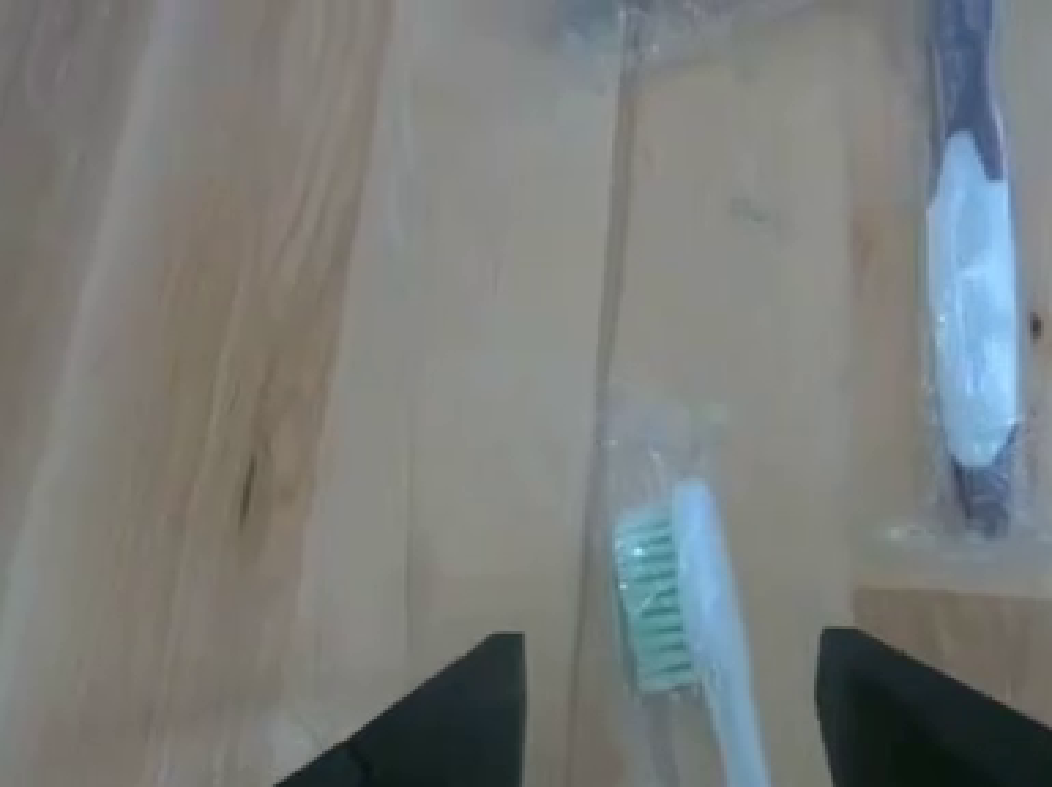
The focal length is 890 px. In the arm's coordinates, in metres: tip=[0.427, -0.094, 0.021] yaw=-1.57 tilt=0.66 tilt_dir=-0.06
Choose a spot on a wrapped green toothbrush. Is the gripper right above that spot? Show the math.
Wrapped green toothbrush: pixel (684, 687)
Where the gripper would land: (660, 680)
Gap right in the image ≈ 0.004 m
Gap up in the image ≈ -0.001 m
Image right, in the arm's axes = (cos(yaw), sin(yaw)) = (cos(-1.57), sin(-1.57)) = (0.001, -1.000)
Image up, in the arm's axes = (-sin(yaw), cos(yaw)) = (1.000, 0.001)
Move = gap right × image right + gap up × image up = 0.004 × (0.001, -1.000) + (-0.001) × (1.000, 0.001) = (-0.001, -0.004) m
Target = tip + move = (0.427, -0.094) + (-0.001, -0.004) = (0.426, -0.098) m
Distance to move = √((-0.001)² + (-0.004)²) = 0.004 m
Lined up (within 0.02 m)? 0.004 < 0.02, so yes
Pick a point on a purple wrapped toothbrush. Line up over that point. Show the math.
Purple wrapped toothbrush: pixel (965, 274)
Where the gripper would land: (660, 680)
Gap right in the image ≈ 0.053 m
Gap up in the image ≈ 0.066 m
Image right, in the arm's axes = (cos(yaw), sin(yaw)) = (cos(-1.57), sin(-1.57)) = (0.001, -1.000)
Image up, in the arm's axes = (-sin(yaw), cos(yaw)) = (1.000, 0.001)
Move = gap right × image right + gap up × image up = 0.053 × (0.001, -1.000) + 0.066 × (1.000, 0.001) = (0.066, -0.053) m
Target = tip + move = (0.427, -0.094) + (0.066, -0.053) = (0.493, -0.147) m
Distance to move = √(0.066² + (-0.053)²) = 0.085 m
Lined up to begin with (within 0.02 m)? 0.085 ≥ 0.02, so no
